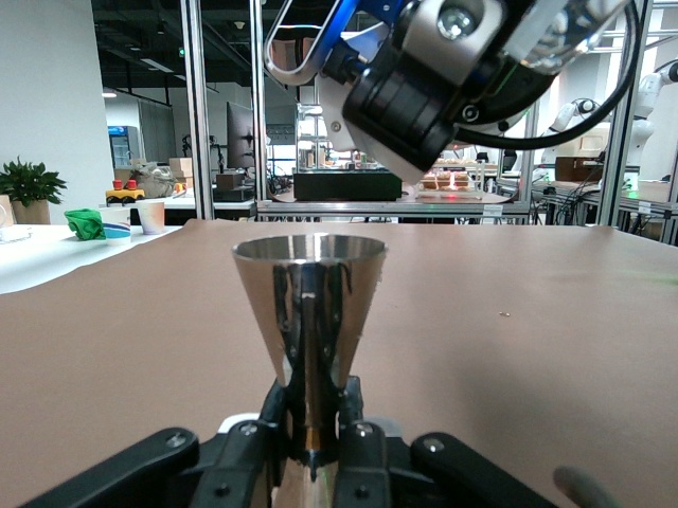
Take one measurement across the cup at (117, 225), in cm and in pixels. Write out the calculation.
Real size ≈ 5.9 cm
Opposite edges: (104, 227), (129, 225)
Size in the image = √((129 - 104)² + (227 - 225)²) = 25 px
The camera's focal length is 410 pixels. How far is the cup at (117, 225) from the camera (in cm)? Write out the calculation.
Distance = focal length · real size / size in the image = 410 · 5.9 / 25 = 96.8 cm
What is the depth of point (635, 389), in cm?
34.0
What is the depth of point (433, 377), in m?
0.362
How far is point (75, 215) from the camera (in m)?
1.009
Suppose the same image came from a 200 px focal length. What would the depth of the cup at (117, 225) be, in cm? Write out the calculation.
Distance = focal length · real size / size in the image = 200 · 5.9 / 25 = 47.2 cm
